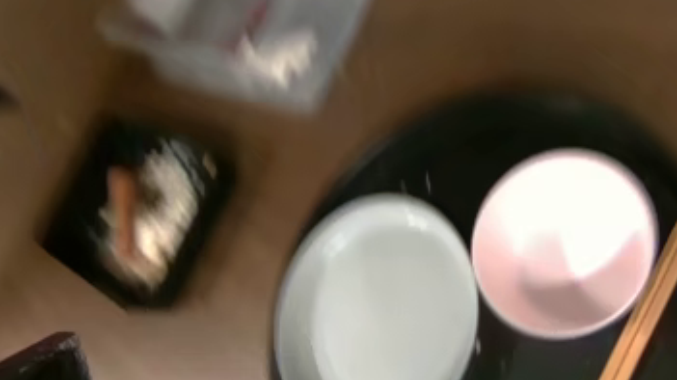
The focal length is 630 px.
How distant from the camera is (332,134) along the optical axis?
0.624m

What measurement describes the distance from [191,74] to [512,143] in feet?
1.524

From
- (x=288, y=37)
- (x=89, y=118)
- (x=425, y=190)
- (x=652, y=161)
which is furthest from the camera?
(x=89, y=118)

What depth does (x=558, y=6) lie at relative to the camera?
1.701 ft

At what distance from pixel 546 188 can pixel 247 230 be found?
1.064 feet

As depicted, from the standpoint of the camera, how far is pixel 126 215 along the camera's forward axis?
73.8 centimetres

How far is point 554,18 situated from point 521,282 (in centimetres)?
23.6

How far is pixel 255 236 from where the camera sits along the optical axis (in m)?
0.639

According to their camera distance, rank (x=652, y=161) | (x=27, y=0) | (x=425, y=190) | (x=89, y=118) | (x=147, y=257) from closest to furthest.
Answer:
1. (x=652, y=161)
2. (x=425, y=190)
3. (x=147, y=257)
4. (x=27, y=0)
5. (x=89, y=118)

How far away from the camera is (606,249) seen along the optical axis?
40.8 centimetres

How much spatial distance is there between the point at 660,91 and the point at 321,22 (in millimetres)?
329

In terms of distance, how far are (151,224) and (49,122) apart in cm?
28.4

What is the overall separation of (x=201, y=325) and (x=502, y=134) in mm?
348

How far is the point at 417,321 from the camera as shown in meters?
0.492

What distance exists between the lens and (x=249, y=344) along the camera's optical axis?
59.3 cm

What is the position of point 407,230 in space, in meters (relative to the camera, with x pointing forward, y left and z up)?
(0.524, -0.059, -0.033)

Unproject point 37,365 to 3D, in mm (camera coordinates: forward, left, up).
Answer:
(88, 40, -23)

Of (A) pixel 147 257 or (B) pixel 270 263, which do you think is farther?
(A) pixel 147 257

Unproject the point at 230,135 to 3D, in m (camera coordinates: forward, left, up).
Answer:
(0.722, 0.122, 0.063)

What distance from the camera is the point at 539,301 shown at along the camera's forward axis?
41.8cm

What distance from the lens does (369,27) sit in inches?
25.59

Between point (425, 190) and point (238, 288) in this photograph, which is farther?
point (238, 288)

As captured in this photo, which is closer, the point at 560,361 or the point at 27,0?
the point at 560,361
